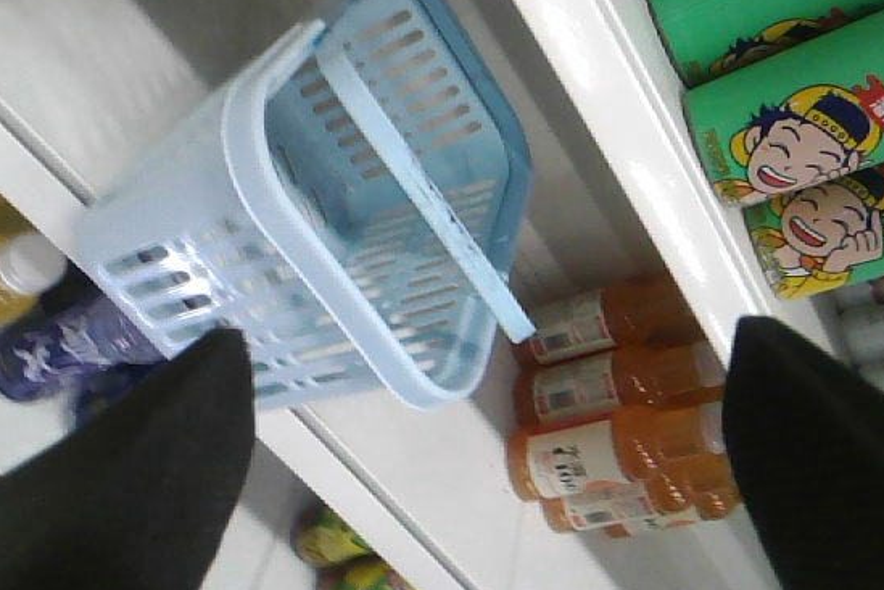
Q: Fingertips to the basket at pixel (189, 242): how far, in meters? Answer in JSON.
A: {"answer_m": 0.295}
